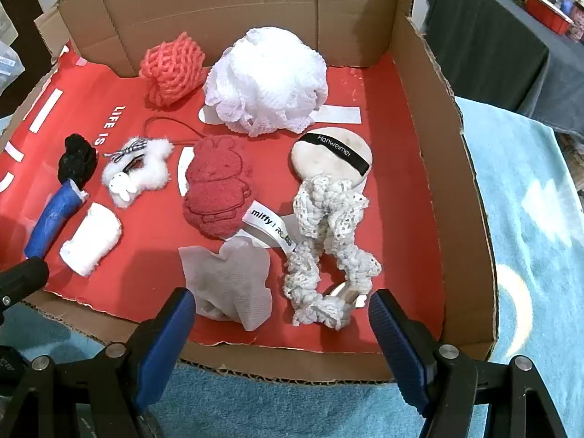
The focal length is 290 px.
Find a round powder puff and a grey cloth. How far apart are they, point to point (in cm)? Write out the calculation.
Round powder puff: pixel (330, 154), depth ≈ 18.2 cm
Grey cloth: pixel (232, 279), depth ≈ 13.6 cm
Offset across the image ≈ 9.2 cm
Depth offset = 18.2 - 13.6 = 4.6 cm
Total distance = √(offset across the image² + depth offset²) = √(9.2² + 4.6²) = 10.3 cm
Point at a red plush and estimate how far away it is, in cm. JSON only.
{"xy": [213, 187], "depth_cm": 15.3}
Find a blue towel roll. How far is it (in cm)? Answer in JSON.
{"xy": [51, 219], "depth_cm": 16.8}
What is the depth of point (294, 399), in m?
0.13
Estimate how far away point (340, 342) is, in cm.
13.6
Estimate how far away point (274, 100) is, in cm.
17.1
